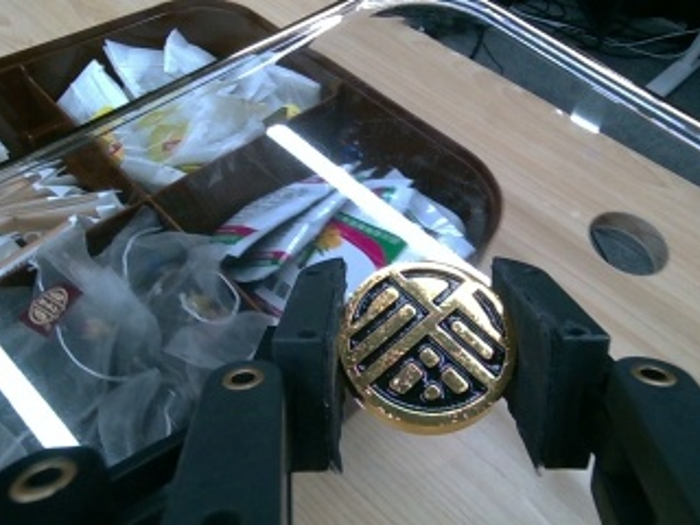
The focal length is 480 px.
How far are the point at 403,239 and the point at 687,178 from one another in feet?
0.850

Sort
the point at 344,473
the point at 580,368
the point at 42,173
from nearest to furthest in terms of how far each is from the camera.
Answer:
the point at 580,368, the point at 344,473, the point at 42,173

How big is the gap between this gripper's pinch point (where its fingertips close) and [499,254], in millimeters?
182

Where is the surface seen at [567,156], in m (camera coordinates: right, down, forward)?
(0.155, -0.076, 0.329)

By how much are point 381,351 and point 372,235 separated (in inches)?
5.39

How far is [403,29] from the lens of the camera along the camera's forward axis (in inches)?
16.36

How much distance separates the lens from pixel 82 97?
0.917 feet

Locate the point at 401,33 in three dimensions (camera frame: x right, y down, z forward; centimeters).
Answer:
(4.5, -19.9, 41.1)

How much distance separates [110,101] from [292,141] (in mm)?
105

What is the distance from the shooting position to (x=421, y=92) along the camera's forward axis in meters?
0.364

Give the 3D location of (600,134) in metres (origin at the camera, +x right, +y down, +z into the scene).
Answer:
(0.189, -0.097, 0.346)

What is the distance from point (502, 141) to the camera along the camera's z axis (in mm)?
335

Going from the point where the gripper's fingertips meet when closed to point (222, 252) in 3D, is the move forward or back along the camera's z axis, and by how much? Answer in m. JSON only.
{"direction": "forward", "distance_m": 0.095}

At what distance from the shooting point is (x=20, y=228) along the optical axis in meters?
0.210

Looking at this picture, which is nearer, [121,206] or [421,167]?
[121,206]

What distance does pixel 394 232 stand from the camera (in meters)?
0.217

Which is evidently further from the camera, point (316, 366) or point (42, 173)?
point (42, 173)

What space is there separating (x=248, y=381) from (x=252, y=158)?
0.200m

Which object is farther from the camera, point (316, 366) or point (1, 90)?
point (1, 90)

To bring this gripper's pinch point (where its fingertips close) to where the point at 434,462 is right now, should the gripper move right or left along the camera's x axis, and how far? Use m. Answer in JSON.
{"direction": "right", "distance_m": 0.022}

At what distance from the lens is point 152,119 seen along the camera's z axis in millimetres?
251

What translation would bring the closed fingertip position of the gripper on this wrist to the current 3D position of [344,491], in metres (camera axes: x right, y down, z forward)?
(-0.018, 0.091, 0.090)

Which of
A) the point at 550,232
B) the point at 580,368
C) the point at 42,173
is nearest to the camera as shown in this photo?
the point at 580,368

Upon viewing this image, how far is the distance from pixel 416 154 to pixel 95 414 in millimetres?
189

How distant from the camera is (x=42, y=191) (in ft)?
0.765

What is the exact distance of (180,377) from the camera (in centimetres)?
17.4

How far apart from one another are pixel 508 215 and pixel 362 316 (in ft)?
0.758
